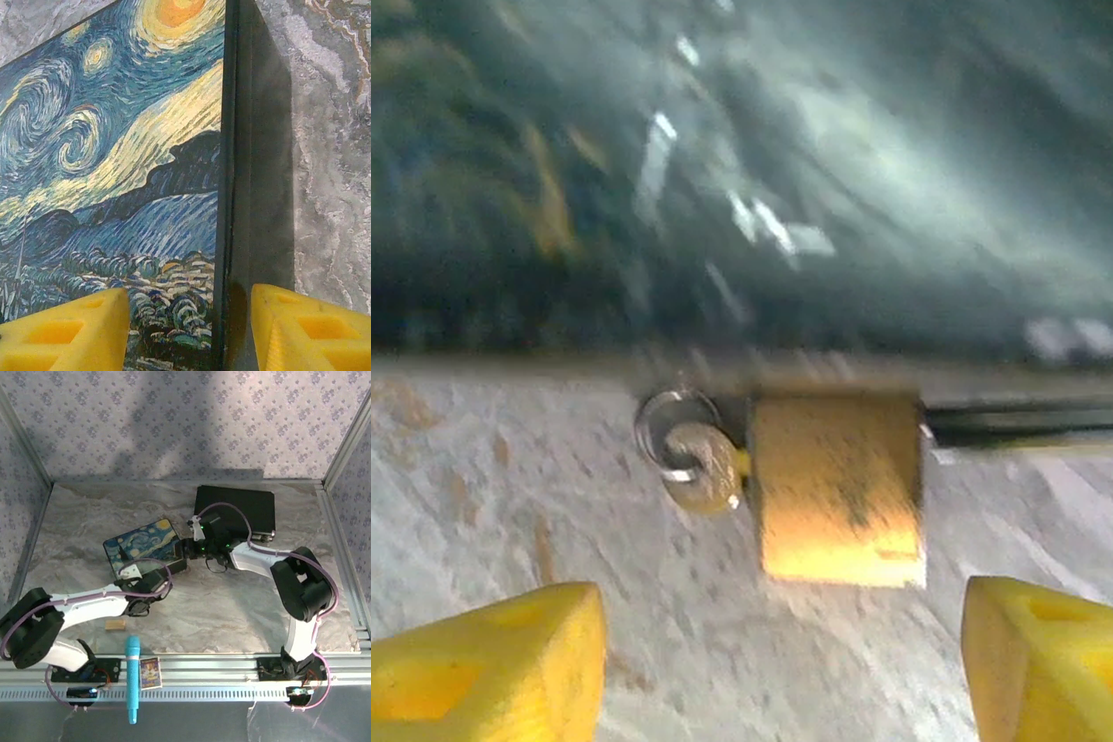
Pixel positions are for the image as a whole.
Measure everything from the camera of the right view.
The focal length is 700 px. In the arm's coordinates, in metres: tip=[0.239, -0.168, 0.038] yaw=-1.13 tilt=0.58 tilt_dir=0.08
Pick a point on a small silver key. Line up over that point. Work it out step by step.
Small silver key: at (708, 463)
Spot straight below the gripper: (747, 578)
Offset right in the image ~ -0.008 m
Offset up in the image ~ 0.019 m
Image right, in the arm's axes = (cos(yaw), sin(yaw)) = (cos(-1.13), sin(-1.13)) = (0.427, -0.904)
Image up, in the arm's axes = (-sin(yaw), cos(yaw)) = (0.904, 0.427)
Move = offset right * image right + offset up * image up = -0.008 * (0.427, -0.904) + 0.019 * (0.904, 0.427) = (0.014, 0.015) m
Goal = tip + move = (0.239, -0.168) + (0.014, 0.015) = (0.253, -0.153) m
Length of the move = sqrt(0.014**2 + 0.015**2) = 0.021 m
Lined up before moving (within 0.02 m)? 0.021 >= 0.02, so no
